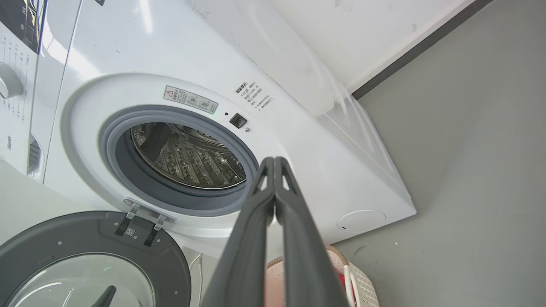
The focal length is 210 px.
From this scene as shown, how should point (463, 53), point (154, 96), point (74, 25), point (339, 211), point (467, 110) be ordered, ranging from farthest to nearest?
point (463, 53) → point (467, 110) → point (339, 211) → point (154, 96) → point (74, 25)

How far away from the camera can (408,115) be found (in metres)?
0.680

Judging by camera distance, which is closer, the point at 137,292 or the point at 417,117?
the point at 137,292

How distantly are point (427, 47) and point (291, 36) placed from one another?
558mm

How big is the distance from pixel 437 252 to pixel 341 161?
0.310 m

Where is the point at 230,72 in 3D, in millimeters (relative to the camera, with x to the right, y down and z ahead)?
(-54, -104, 277)

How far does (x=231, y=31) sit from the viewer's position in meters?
0.274

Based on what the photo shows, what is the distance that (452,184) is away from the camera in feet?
1.569

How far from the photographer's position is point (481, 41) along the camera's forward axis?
60.3 centimetres

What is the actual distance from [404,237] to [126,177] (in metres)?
0.676

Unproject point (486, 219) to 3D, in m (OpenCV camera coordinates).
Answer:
(0.433, 0.138, 0.397)

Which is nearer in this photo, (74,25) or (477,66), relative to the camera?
(74,25)

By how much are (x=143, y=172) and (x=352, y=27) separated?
827mm

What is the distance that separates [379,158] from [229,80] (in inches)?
15.82

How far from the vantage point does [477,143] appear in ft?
1.580

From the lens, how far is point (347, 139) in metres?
0.390

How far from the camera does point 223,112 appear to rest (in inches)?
13.53

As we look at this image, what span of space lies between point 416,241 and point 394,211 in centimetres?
8.9

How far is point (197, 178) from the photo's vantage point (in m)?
0.697

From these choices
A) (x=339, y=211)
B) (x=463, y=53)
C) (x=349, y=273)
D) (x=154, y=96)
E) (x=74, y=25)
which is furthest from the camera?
(x=463, y=53)

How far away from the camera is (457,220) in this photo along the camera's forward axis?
0.436m

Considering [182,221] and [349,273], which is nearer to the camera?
[349,273]

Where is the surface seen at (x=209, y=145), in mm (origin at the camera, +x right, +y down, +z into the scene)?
(-248, -24, 838)
